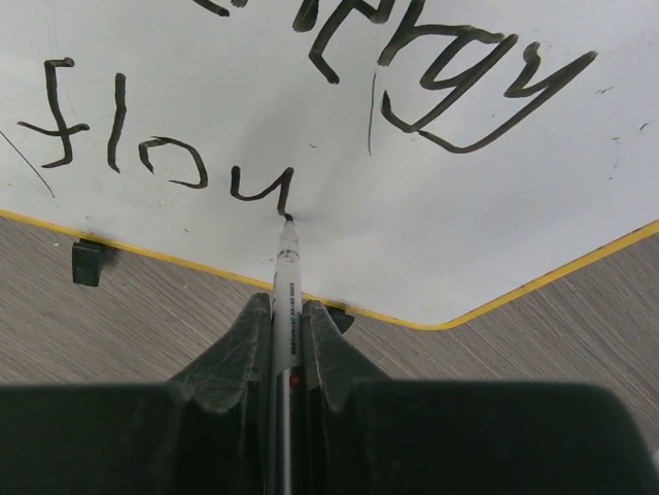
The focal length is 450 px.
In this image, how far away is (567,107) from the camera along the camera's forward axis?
5.22 inches

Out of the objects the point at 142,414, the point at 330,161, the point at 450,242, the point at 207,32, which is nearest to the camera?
the point at 142,414

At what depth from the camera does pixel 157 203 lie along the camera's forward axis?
19.4 centimetres

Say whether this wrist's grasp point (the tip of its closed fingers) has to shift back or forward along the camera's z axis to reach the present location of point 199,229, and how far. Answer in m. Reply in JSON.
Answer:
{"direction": "forward", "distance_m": 0.060}

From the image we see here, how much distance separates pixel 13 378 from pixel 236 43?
25.0cm

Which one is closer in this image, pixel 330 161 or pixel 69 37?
pixel 69 37

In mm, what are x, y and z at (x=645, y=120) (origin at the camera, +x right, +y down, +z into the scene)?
(90, -36, 133)

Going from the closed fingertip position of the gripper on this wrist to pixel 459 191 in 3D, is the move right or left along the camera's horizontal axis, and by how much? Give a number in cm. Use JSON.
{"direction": "right", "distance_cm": 6.2}

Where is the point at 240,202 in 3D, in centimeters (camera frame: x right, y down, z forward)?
(-3.8, -1.9, 18.7)

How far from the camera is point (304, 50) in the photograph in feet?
0.404

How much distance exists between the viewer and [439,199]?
0.173 meters

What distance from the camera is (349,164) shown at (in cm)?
16.1

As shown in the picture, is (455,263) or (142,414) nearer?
(142,414)

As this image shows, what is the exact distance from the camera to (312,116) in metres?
0.143

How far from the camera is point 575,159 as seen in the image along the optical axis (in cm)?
14.9

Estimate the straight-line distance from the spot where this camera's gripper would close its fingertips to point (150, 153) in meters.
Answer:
0.079

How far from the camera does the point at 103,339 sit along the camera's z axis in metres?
0.260

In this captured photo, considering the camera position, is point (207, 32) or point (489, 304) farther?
point (489, 304)

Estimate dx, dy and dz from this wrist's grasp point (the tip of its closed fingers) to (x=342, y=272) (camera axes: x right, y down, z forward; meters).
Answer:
(0.020, -0.007, 0.084)

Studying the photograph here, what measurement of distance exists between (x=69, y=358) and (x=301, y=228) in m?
0.174

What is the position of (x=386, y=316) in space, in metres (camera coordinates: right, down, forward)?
(0.034, 0.042, 0.275)

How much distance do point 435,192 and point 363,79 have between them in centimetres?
5.6

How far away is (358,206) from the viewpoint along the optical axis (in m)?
0.183

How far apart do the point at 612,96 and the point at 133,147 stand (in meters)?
0.155

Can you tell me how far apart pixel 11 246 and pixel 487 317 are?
0.308 m

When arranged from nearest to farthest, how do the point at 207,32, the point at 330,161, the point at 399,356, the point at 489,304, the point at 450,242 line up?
the point at 207,32 → the point at 330,161 → the point at 450,242 → the point at 489,304 → the point at 399,356

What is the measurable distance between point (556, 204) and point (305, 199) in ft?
0.308
